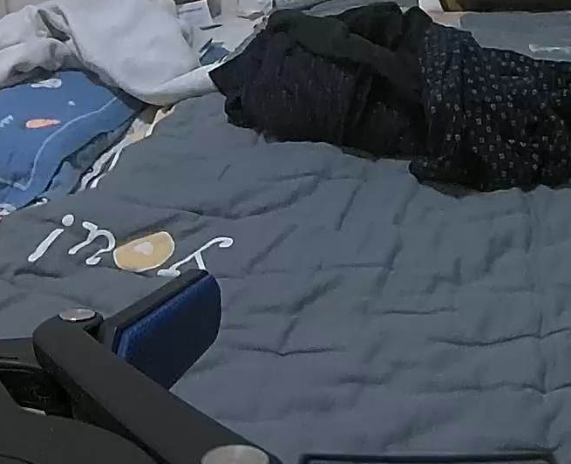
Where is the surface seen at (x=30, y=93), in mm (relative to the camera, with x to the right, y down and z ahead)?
(-407, -197, 956)

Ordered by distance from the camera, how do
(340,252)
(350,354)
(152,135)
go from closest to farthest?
(350,354) → (340,252) → (152,135)

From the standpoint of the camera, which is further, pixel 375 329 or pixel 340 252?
pixel 340 252

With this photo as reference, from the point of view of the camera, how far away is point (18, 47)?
99.0 cm

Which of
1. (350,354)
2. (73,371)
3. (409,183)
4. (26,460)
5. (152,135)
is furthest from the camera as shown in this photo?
(152,135)

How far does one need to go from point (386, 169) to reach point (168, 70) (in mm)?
515

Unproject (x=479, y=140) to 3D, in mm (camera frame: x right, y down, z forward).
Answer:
(182, -85, 594)

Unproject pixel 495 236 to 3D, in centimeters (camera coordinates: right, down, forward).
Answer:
(17.8, 0.6, 53.7)

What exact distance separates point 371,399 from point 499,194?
0.28 metres

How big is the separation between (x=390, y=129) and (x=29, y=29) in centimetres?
68.7

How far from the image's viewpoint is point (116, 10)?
1104 mm

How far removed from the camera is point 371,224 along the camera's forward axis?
590 millimetres

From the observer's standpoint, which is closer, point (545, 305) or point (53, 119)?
point (545, 305)

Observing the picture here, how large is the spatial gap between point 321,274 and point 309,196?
0.488ft

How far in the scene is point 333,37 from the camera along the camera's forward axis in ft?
2.42

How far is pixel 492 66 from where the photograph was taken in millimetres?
603

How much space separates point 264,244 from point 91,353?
500 mm

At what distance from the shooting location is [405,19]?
729 mm

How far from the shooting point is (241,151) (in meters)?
0.78

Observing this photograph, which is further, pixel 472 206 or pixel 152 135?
pixel 152 135

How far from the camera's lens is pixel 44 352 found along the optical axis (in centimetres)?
9.3

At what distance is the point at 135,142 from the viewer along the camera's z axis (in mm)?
879

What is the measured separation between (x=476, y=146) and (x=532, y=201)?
0.248 feet
